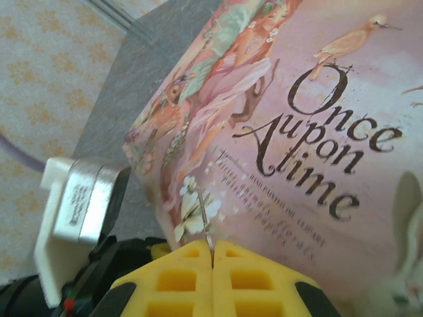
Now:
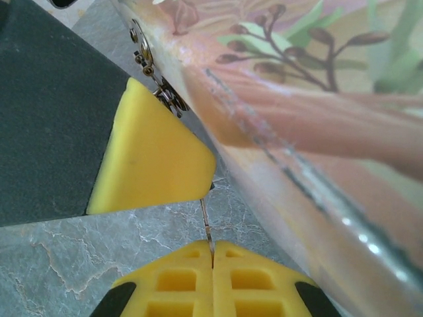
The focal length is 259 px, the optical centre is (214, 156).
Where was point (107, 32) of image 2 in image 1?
[103, 144]
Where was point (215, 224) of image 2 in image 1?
hidden
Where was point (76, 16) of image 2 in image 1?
[77, 136]
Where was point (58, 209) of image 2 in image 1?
out of view
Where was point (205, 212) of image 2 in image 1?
hidden
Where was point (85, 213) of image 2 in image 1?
out of view
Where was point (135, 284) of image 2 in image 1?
on the gripper
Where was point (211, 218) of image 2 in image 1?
hidden
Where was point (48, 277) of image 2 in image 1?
out of view
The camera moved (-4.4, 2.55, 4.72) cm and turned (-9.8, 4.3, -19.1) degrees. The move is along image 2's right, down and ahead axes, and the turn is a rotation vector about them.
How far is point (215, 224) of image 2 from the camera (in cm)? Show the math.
Match in image 1: hidden, so can't triangulate
Depth ≈ 18.2 cm
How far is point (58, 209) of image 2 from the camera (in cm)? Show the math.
Match in image 1: out of view, so can't triangulate
Depth ≈ 5.9 cm
